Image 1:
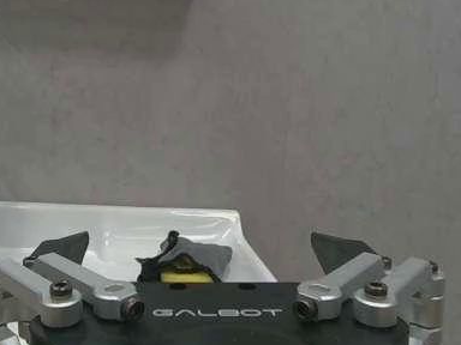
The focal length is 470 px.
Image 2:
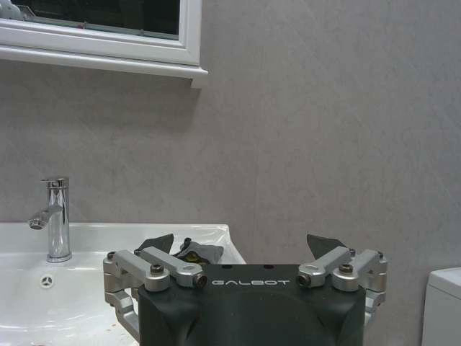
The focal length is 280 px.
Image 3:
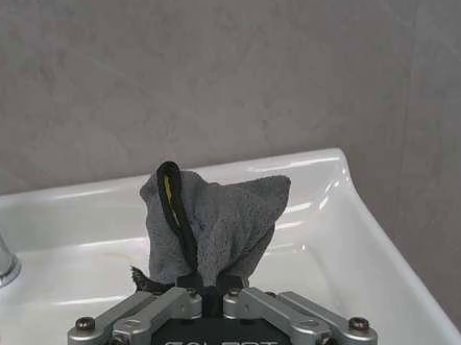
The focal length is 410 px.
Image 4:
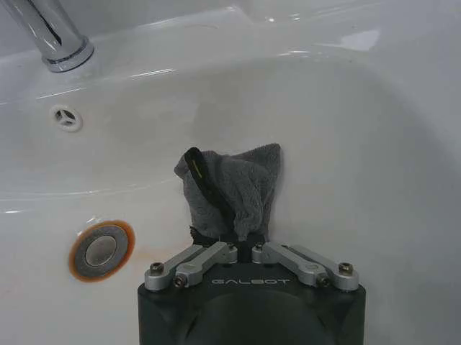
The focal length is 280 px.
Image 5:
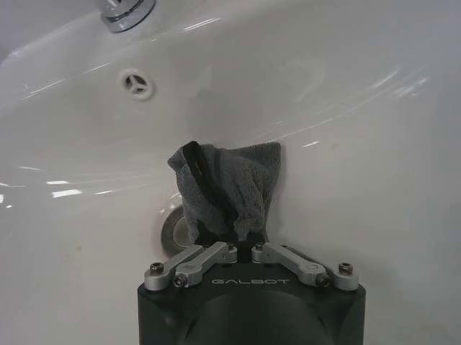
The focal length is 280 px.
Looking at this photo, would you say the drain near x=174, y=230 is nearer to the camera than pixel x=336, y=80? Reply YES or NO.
NO
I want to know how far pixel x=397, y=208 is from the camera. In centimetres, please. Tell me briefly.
The distance from the camera to pixel x=397, y=208 is 18.9 cm.
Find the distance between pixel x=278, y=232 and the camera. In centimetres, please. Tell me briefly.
Pixel x=278, y=232 appears at a camera distance of 22.0 cm.
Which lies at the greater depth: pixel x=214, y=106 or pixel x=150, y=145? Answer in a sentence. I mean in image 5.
Between pixel x=214, y=106 and pixel x=150, y=145, the more distant from the lens is pixel x=150, y=145.
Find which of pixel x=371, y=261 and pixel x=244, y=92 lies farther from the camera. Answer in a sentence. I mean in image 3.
Of pixel x=371, y=261 and pixel x=244, y=92, the camera is farther from pixel x=244, y=92.
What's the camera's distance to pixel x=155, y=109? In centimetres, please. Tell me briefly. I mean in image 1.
Looking through the camera, pixel x=155, y=109 is about 73.5 cm away.
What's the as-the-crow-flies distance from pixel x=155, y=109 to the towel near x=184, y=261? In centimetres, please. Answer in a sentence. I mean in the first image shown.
The 3D distance between pixel x=155, y=109 and the towel near x=184, y=261 comes to 26.6 cm.
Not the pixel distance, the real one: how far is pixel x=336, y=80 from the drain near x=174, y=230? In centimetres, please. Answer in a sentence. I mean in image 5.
The actual distance between pixel x=336, y=80 and the drain near x=174, y=230 is close to 18.7 cm.
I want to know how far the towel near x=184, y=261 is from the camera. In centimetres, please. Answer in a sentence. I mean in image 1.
The z-distance from the camera to the towel near x=184, y=261 is 58.5 cm.
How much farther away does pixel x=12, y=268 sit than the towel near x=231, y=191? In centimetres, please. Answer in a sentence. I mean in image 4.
Relative to the camera, pixel x=12, y=268 is deeper than the towel near x=231, y=191 by 6.9 cm.
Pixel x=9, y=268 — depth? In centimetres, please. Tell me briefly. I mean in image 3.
Pixel x=9, y=268 has a depth from the camera of 41.7 cm.
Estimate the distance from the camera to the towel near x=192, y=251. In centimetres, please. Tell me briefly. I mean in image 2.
The towel near x=192, y=251 sits 57.3 cm from the camera.
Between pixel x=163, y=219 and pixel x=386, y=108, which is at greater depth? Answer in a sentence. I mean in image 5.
Checking pixel x=163, y=219 against pixel x=386, y=108, the farther from the camera turns out to be pixel x=163, y=219.
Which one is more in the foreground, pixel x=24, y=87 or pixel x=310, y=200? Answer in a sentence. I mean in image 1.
Of the two, pixel x=24, y=87 and pixel x=310, y=200, the one nearest the camera is pixel x=24, y=87.
